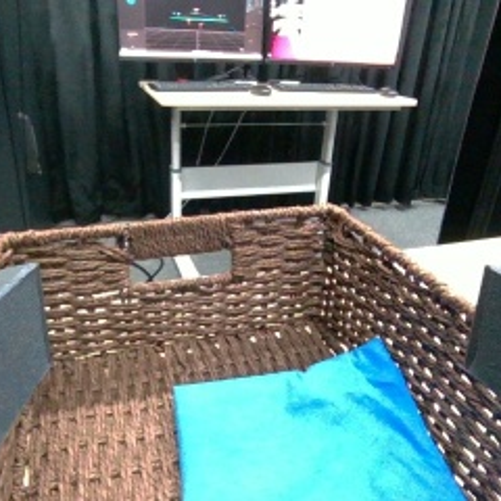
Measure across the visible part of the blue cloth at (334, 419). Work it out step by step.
Physical span ~ 15.5 cm
Endpoints: (176, 419), (420, 419)
Span in the image = 420 - 176 = 244 px
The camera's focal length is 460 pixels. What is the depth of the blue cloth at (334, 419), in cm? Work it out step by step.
Distance from the camera = focal length * physical span / span in the image = 460 * 15.5 / 244 = 29.2 cm
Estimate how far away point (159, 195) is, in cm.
239.1
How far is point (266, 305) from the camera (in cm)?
39.5
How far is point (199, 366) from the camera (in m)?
0.368
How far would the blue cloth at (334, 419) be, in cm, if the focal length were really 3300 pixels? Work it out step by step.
Distance from the camera = focal length * physical span / span in the image = 3300 * 15.5 / 244 = 209.6 cm
